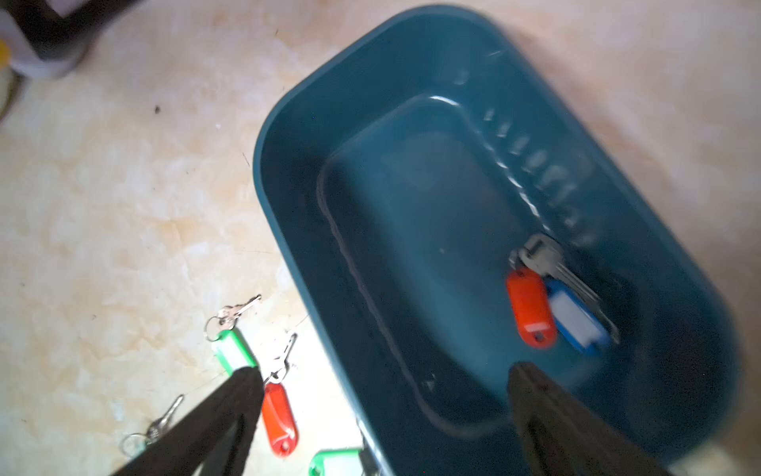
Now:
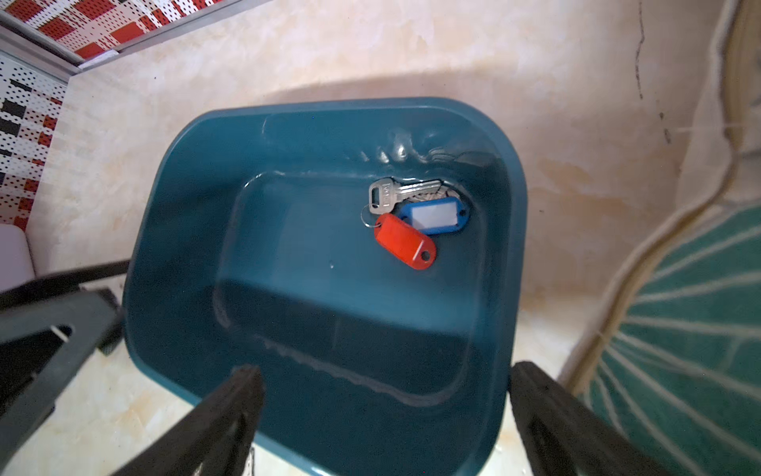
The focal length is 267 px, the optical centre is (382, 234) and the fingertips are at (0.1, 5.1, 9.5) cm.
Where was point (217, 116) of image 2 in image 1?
[465, 17]
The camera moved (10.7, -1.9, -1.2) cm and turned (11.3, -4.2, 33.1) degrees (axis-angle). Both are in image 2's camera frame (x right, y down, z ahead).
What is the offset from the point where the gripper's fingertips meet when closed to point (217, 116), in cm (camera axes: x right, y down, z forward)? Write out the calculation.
In image 1: (465, 17)
Lens distortion: small
With the camera's turn undone = (465, 17) rotated by (-11.3, 4.2, -33.1) degrees = (370, 77)
Parallax in x = 370 − 217 = 153 px
Pixels from centre = 370 − 382 = -12 px
Depth = (focal length × move right − pixels from centre × move ahead) ÷ parallax = (267 × 10.7 − (-12) × (-1.2)) ÷ 153 = (2856.9 − 14.4) ÷ 153 = 2842.5 ÷ 153 = 18.6 cm
Right of the camera ≈ -11.6 cm
Down from the camera ≈ -7.7 cm
From the fingertips = (right, down, depth) − fingertips = (-11.6, -7.7, 18.6) − (0.1, 5.1, 9.5) = (-11.7, -12.8, 9.1) cm
Would closing now pinch that exact spot? no
